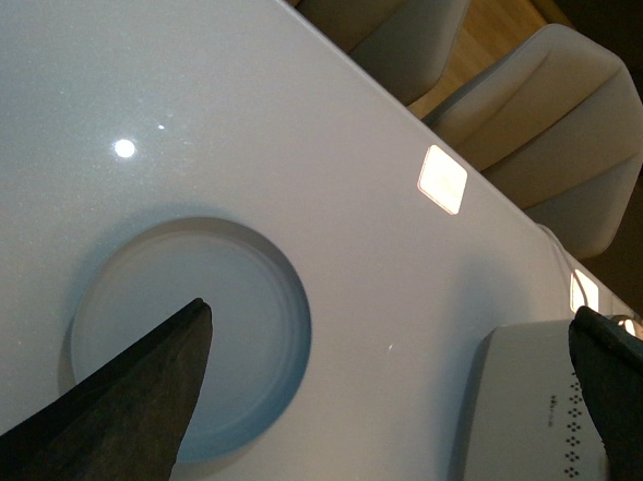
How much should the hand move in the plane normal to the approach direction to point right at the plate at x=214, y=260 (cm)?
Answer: To line the gripper up with the plate at x=214, y=260 in its own frame, it should move 13.3 centimetres to the left and 16.1 centimetres down.
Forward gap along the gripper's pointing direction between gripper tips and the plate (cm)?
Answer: The fingertips would come level with the plate after a forward move of 25.7 centimetres.
